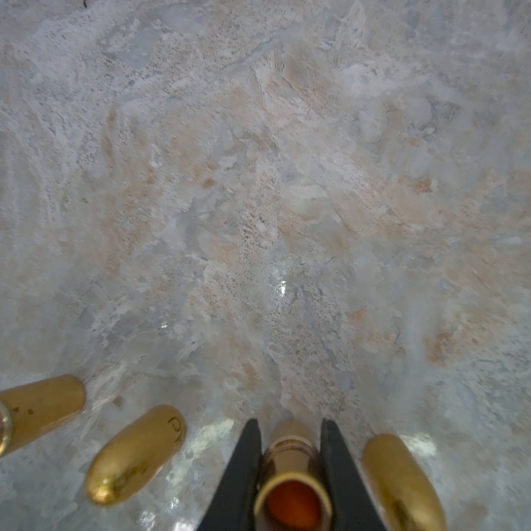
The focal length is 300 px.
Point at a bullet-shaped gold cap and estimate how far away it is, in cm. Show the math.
Location: (138, 450)
Endpoints: (115, 435), (153, 475)
Apparent span = √((153 - 115)² + (475 - 435)²) = 55 px
Actual span ≈ 1.8 cm
Distance from the camera = focal length × actual span / apparent span = 300 × 1.8 / 55 = 9.8 cm
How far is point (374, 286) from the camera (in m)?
0.13
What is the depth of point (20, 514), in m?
0.12
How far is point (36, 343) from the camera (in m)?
0.13
